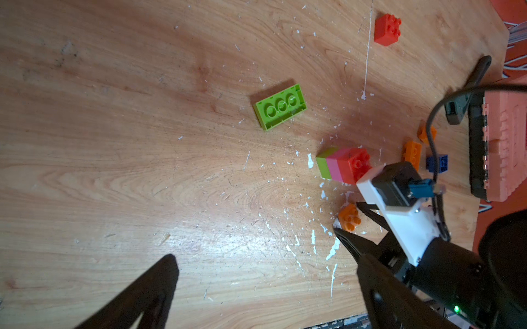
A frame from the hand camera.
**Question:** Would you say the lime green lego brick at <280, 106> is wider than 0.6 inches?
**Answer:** Yes.

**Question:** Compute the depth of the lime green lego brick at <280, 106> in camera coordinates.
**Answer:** 8.9 inches.

